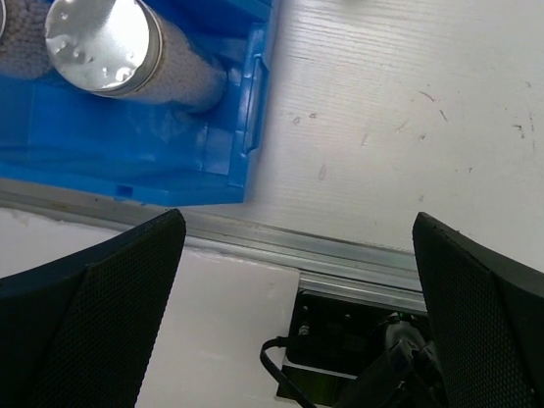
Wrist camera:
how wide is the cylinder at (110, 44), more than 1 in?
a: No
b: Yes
b
